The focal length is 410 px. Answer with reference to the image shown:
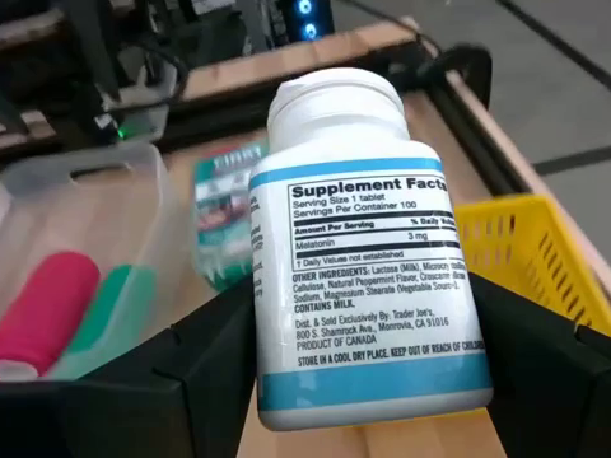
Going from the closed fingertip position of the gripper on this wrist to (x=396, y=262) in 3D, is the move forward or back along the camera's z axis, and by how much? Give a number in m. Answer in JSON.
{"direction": "back", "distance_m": 0.024}

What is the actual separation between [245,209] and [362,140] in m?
0.210

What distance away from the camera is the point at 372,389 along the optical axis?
0.253 feet

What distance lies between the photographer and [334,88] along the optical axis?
10.5 centimetres

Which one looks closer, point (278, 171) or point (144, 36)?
point (278, 171)

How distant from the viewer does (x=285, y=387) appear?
79 millimetres

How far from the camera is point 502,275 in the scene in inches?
10.51

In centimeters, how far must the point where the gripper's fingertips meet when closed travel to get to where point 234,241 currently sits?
18.6

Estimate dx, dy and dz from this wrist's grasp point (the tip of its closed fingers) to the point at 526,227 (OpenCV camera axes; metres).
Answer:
(0.117, -0.020, 0.134)

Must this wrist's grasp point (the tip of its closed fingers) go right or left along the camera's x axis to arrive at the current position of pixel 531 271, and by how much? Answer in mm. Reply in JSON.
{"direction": "right", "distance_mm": 123}

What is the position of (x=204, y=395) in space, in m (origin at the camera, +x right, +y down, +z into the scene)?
(-0.016, 0.026, 0.066)

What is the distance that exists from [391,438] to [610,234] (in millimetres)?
1274

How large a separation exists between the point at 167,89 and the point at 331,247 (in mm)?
487

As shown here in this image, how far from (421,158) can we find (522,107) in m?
1.823

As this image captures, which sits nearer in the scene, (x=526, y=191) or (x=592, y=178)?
(x=526, y=191)

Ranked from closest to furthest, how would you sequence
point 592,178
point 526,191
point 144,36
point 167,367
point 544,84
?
point 167,367 → point 526,191 → point 144,36 → point 592,178 → point 544,84

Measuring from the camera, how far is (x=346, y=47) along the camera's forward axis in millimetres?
534

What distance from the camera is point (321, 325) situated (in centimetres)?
8.2

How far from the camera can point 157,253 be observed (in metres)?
0.304

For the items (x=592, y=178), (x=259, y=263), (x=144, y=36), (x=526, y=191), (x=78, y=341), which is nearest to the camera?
(x=259, y=263)

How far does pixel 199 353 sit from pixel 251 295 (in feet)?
0.087

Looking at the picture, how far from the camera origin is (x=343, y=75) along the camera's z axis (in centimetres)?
10.5

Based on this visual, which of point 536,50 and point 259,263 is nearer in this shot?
point 259,263

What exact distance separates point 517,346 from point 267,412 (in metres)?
0.049

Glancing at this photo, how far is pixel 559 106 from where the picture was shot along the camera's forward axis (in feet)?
5.197

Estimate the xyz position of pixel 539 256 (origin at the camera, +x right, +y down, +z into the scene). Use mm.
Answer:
(139, 16, 238)

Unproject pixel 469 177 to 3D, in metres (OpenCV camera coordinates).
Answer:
(0.135, -0.043, 0.334)
